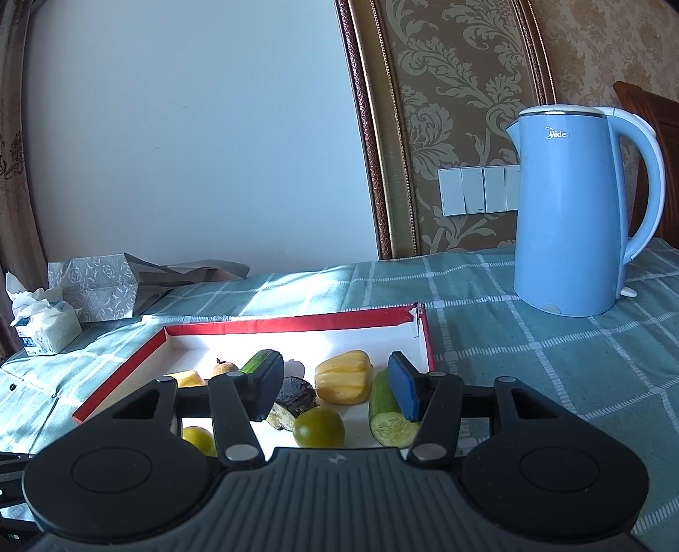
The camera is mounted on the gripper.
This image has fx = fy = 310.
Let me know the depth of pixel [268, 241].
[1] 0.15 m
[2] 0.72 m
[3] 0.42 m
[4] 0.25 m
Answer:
[2]
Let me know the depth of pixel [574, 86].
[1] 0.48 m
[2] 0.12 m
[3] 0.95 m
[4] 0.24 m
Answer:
[1]
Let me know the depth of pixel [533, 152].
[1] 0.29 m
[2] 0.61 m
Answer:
[1]
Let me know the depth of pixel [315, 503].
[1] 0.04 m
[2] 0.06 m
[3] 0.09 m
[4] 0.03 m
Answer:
[1]
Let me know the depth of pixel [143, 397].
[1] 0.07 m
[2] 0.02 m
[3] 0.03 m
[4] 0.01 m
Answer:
[1]
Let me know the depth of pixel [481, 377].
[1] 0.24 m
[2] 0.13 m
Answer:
[1]
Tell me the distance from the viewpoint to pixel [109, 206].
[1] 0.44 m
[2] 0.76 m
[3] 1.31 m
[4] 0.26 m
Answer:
[2]
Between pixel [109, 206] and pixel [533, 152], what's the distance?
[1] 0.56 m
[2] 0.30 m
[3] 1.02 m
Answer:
[3]
